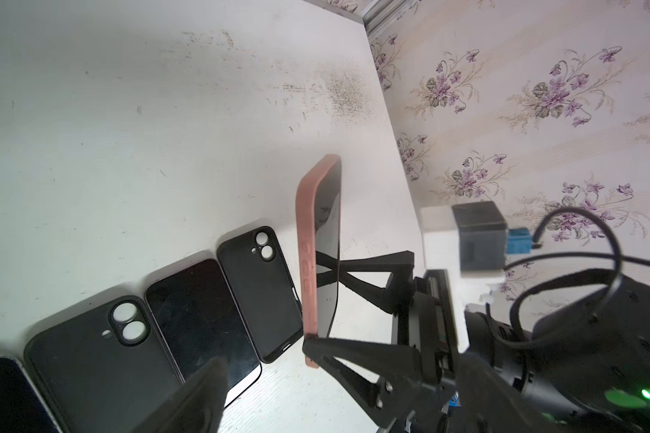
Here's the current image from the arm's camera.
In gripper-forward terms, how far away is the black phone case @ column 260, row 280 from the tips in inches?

roughly 8 inches

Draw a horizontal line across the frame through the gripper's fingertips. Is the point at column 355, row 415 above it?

no

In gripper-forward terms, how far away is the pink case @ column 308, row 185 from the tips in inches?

roughly 3 inches

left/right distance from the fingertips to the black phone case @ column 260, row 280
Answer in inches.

4 inches left

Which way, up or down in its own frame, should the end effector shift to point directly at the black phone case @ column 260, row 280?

down

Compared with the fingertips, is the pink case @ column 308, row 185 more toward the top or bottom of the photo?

top

